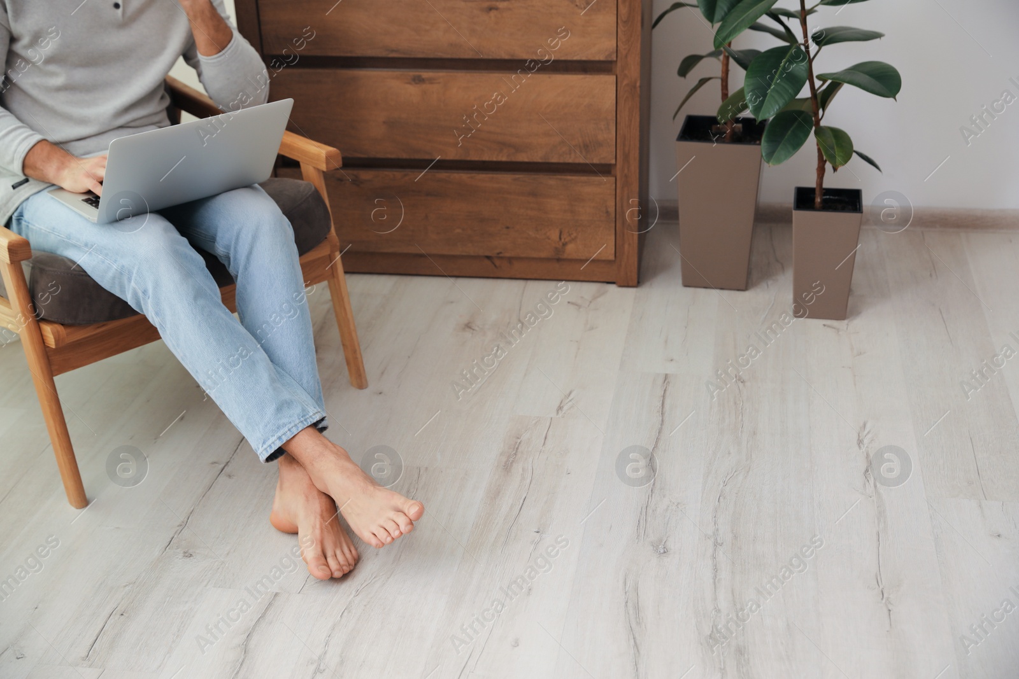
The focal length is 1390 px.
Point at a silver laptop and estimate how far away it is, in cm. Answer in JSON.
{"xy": [185, 162], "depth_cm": 218.6}
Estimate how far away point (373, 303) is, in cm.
297.1
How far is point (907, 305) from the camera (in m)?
2.817
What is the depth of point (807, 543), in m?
2.173
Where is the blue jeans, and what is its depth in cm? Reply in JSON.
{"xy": [196, 307], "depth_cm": 216.4}
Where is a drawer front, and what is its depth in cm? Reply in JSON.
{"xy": [455, 113], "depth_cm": 283.3}
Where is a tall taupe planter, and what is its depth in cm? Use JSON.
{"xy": [716, 200], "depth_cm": 281.0}
